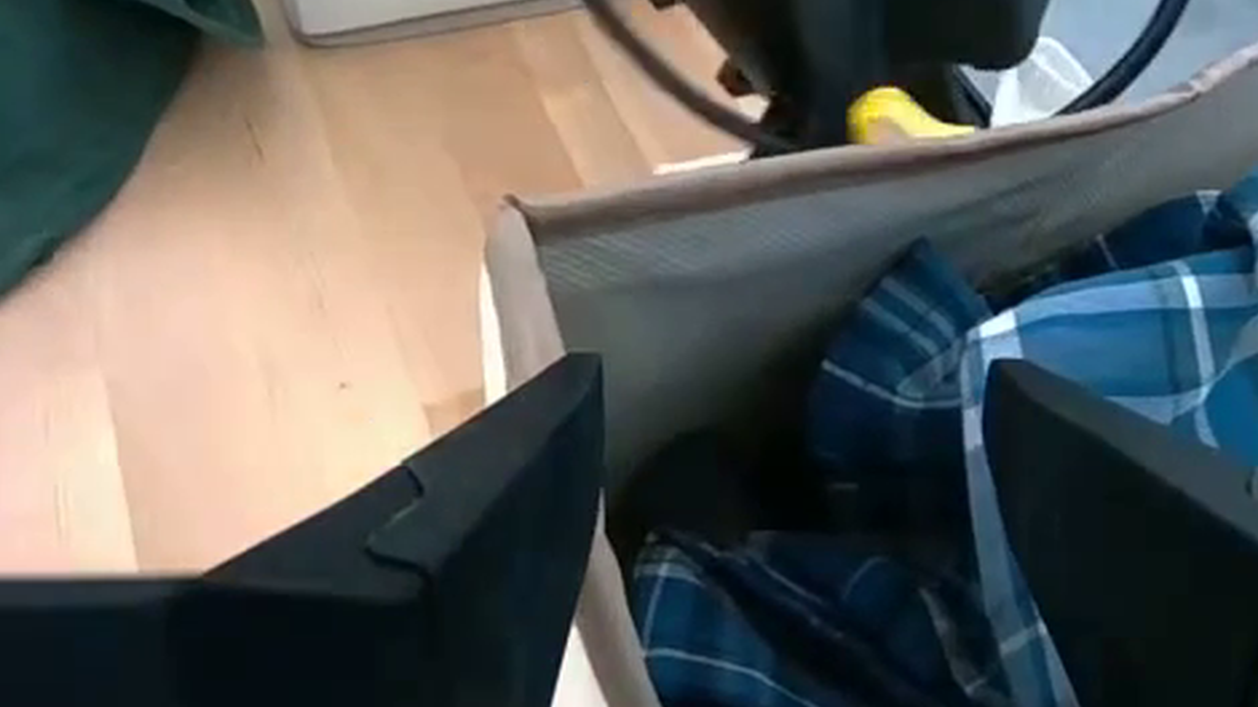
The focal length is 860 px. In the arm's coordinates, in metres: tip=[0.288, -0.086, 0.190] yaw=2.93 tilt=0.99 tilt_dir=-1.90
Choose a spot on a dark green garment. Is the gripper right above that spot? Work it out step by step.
Dark green garment: pixel (41, 4)
Going straight down, the gripper lands at: (619, 688)
Error right in the image: about -0.259 m
Error up in the image: about 0.240 m
Image right, in the arm's axes = (cos(yaw), sin(yaw)) = (cos(2.93), sin(2.93)) = (-0.978, 0.210)
Image up, in the arm's axes = (-sin(yaw), cos(yaw)) = (-0.210, -0.978)
Move = error right * image right + error up * image up = -0.259 * (-0.978, 0.210) + 0.240 * (-0.210, -0.978) = (0.203, -0.289) m
Goal = tip + move = (0.288, -0.086) + (0.203, -0.289) = (0.491, -0.375) m
Distance to move = sqrt(0.203^2 + (-0.289)^2) = 0.353 m
Lined up (within 0.02 m)? 0.353 >= 0.02, so no
